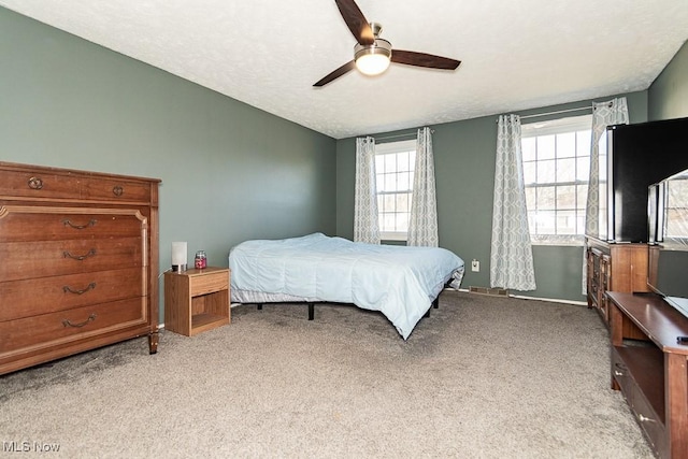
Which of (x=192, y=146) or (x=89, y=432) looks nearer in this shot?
(x=89, y=432)

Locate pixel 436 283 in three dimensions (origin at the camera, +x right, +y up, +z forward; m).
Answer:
(0.89, -0.51, 3.15)

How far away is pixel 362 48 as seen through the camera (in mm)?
2221

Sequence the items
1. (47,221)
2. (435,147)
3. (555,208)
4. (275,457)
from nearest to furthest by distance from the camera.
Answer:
(275,457) → (47,221) → (555,208) → (435,147)

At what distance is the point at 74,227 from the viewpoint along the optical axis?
2.03 metres

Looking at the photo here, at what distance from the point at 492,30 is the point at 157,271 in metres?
3.12

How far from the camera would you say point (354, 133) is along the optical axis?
5512 millimetres

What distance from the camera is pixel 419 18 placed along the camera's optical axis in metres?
2.38

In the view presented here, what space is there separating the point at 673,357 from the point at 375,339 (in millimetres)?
1907

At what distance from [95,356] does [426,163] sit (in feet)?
14.4

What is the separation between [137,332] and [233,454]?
54.6 inches

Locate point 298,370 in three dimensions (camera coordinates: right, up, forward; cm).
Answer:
(-30, -93, 218)

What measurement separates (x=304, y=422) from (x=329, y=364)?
67cm

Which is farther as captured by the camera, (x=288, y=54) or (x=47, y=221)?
(x=288, y=54)

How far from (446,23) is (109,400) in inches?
128

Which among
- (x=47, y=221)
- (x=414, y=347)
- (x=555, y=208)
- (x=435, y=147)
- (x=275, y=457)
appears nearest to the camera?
(x=275, y=457)

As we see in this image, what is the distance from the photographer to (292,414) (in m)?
1.67

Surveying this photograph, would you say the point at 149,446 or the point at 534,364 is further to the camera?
the point at 534,364

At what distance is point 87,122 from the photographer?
2.67 m

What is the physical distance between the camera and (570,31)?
8.28ft

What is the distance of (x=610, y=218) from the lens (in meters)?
2.97

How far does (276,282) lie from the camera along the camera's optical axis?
10.8ft

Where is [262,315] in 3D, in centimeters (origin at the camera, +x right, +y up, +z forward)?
(-87, -92, 351)
